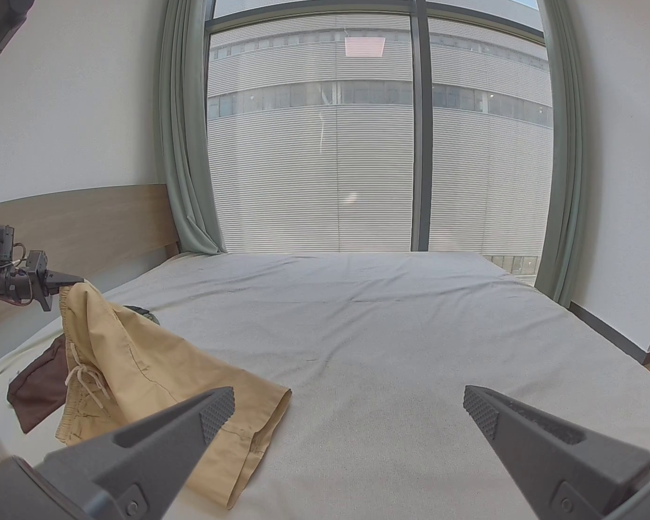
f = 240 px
[INFO] nearer item, point [264, 89] vs point [481, 92]: point [481, 92]
[INFO] point [203, 176] distance to camera: 139cm
[INFO] nearest to cam (point [512, 144]|point [559, 359]): point [559, 359]
[INFO] point [447, 182] depth: 134cm
[INFO] estimated depth of point [526, 174]: 122cm
